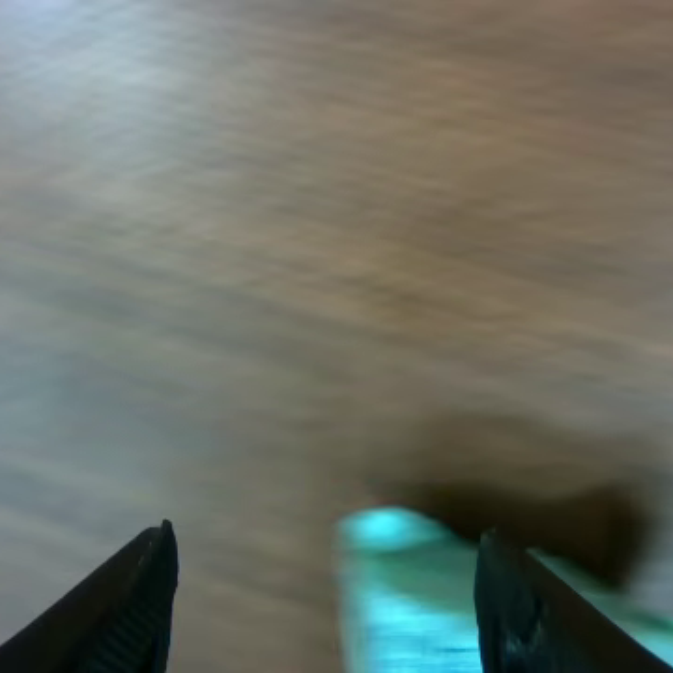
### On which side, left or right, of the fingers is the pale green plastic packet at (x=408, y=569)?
Right.

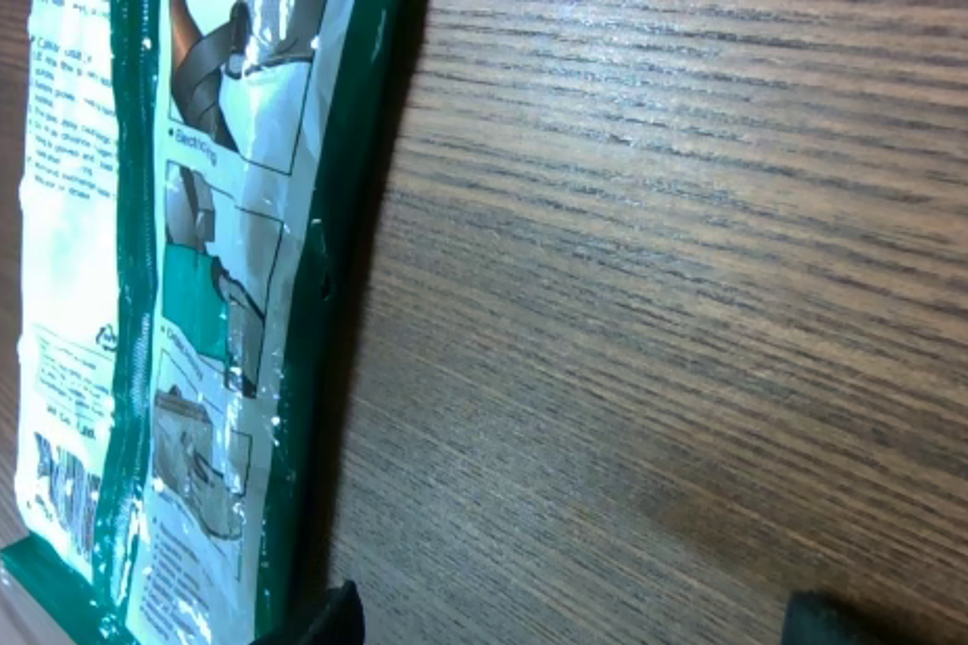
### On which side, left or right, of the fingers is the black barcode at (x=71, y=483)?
Left.

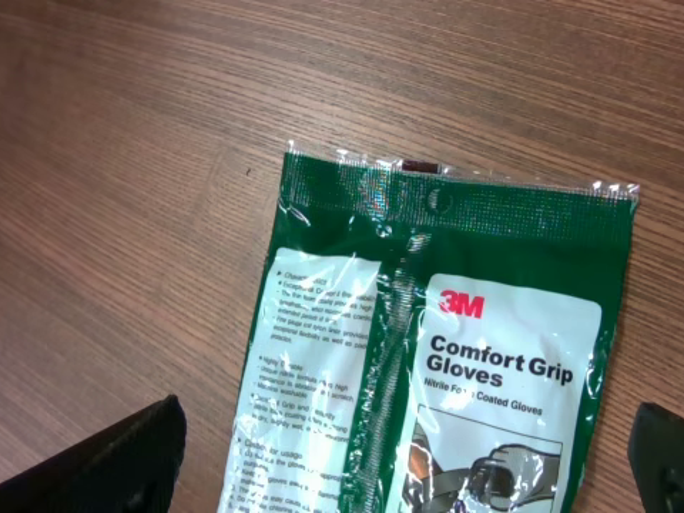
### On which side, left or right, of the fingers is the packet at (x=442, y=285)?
Right.

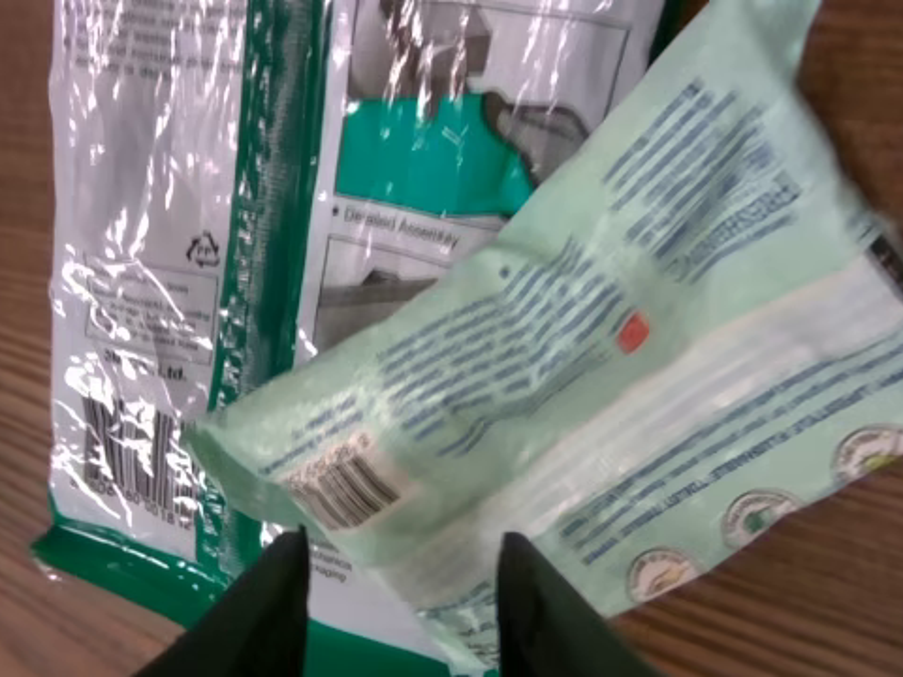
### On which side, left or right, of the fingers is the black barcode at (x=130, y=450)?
Left.

